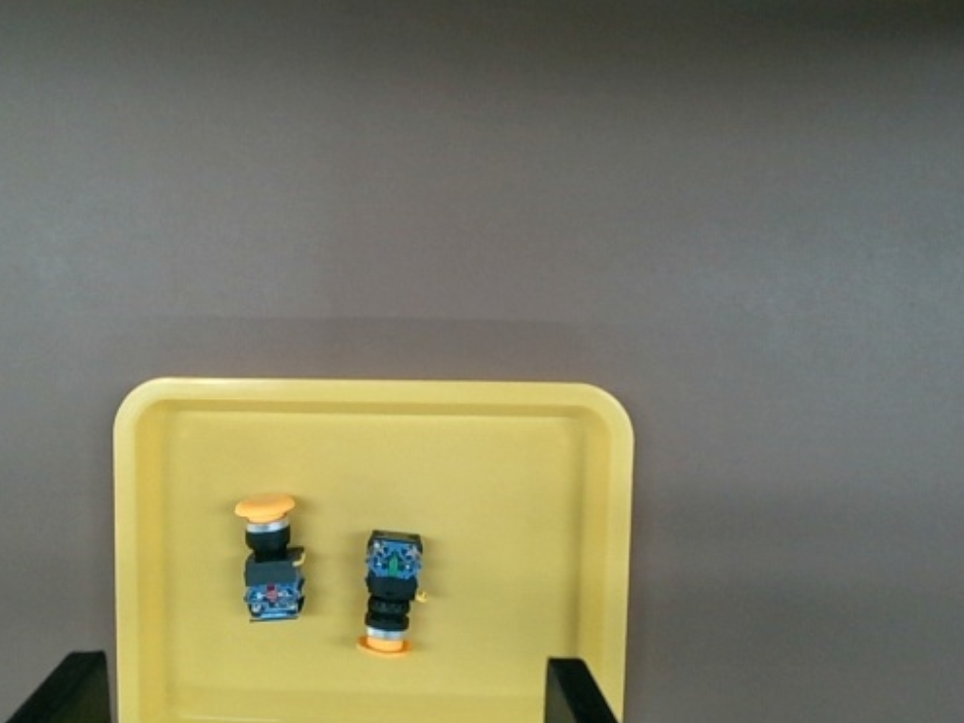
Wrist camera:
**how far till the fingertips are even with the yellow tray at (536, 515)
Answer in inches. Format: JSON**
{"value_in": 13.3}

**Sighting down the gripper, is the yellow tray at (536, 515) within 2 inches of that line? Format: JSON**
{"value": false}

